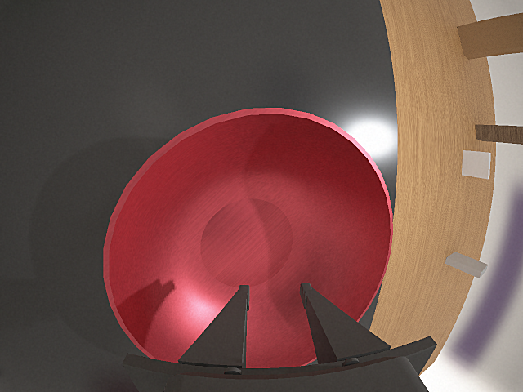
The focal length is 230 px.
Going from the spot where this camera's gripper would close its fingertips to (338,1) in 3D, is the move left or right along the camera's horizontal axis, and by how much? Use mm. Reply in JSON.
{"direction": "right", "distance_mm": 71}

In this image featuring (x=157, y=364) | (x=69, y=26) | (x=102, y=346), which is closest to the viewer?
(x=157, y=364)

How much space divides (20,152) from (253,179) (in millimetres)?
190

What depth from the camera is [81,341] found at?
13.9 cm

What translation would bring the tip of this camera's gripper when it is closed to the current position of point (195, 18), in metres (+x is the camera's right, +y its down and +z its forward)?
(-0.058, -0.185, 0.013)

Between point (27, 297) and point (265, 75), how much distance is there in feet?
0.946

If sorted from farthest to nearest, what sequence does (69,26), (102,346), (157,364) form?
1. (102,346)
2. (69,26)
3. (157,364)

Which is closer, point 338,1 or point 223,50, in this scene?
point 223,50

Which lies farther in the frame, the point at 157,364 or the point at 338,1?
the point at 338,1

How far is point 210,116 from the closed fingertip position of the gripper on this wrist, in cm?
12.0

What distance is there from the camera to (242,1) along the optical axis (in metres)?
0.140

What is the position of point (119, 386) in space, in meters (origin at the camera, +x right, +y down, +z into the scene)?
(-0.159, 0.214, 0.158)

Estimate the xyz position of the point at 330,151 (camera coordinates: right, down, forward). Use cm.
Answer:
(4.3, -2.8, 13.7)

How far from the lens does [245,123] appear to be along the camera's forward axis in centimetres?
10.9

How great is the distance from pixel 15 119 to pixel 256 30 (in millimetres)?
208

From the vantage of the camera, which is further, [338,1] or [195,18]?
[338,1]

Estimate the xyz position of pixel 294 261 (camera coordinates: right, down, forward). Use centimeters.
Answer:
(2.8, 5.5, 18.9)

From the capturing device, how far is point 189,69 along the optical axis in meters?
0.140

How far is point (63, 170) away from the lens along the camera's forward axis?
0.396 feet

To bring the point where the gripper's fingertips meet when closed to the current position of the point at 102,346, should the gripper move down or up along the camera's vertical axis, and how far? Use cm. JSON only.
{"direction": "down", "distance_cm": 9.1}

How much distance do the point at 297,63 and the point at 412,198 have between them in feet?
5.823

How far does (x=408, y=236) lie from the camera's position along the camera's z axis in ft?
5.167

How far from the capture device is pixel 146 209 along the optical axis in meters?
0.114

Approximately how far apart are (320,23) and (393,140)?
14.0cm

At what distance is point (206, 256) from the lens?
0.538 ft

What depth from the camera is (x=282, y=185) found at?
16.9cm

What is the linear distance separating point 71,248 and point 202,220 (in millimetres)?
110
